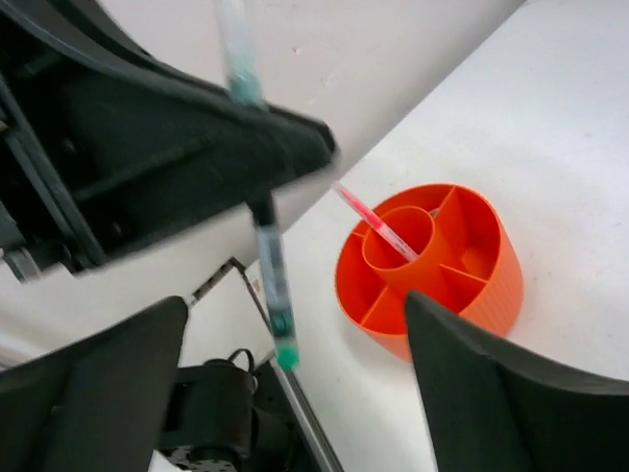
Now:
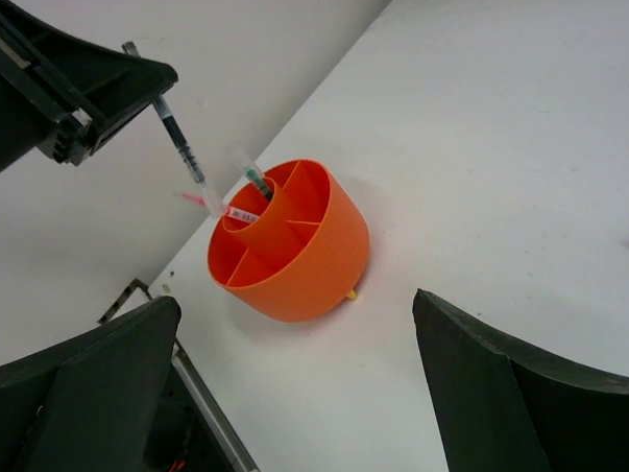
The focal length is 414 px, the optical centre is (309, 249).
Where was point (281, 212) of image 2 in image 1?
[435, 255]
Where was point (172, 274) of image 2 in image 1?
hidden
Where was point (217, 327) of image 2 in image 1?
[323, 337]
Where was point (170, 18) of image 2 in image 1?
out of view
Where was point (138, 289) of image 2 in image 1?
[234, 269]
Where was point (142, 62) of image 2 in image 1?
moved
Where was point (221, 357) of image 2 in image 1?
[326, 374]
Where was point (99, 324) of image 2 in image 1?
[193, 296]
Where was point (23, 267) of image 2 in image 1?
hidden
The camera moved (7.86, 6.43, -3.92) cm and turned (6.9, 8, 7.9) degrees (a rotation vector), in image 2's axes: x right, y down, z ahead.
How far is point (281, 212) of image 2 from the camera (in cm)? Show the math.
In image 1: (435, 255)
Lens distortion: small
With the camera's turn undone = (435, 255) rotated by (-6.9, -8, -7.9) degrees = (378, 291)
Disparity in x = 378 − 281 = 97 px
Pixels from centre = 378 − 309 = 69 px
Depth = (focal length × move right − pixels from centre × move ahead) / disparity = (414 × 7.86 − 69 × (-3.92)) / 97 = (3254.04 − (-270.48)) / 97 = 3524.52 / 97 = 36.3 cm
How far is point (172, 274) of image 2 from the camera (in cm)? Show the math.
In image 1: hidden, so can't triangulate
Estimated depth ≈ 62.6 cm
